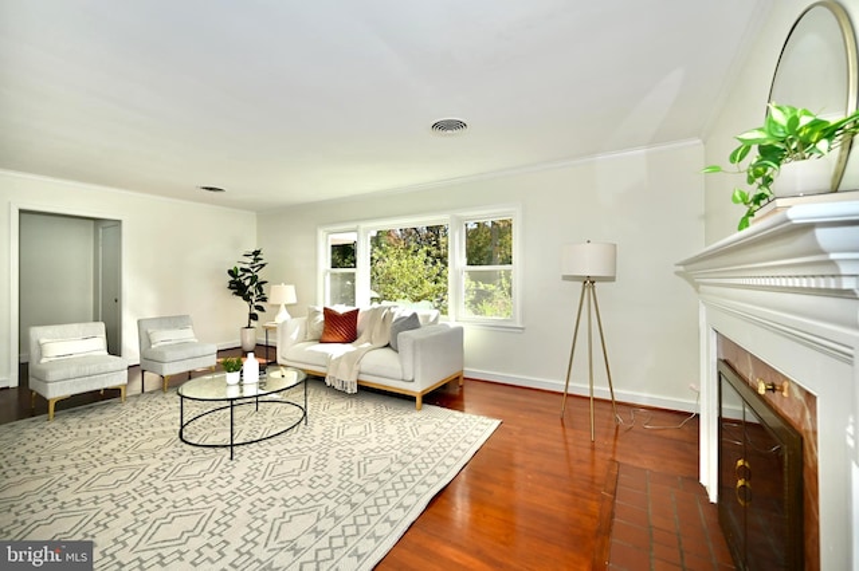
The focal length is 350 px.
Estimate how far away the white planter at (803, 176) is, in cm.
89.8
